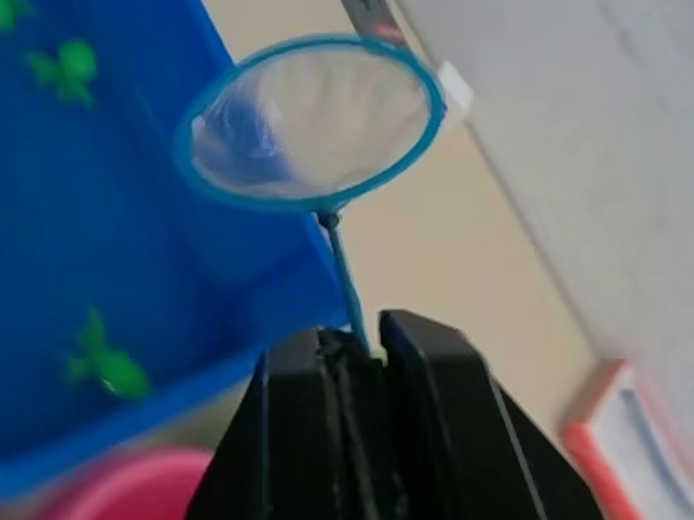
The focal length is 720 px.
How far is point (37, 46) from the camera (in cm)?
34.5
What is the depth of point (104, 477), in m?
0.233
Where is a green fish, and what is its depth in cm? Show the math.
Location: (71, 71)
Endpoints: (35, 73), (96, 73)
Size in pixels = 96 - 35 = 61 px
Actual size ≈ 3.0 cm
Distance from the camera = focal length · actual size / size in pixels = 720 · 3.0 / 61 = 35.4 cm
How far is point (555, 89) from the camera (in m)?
0.677
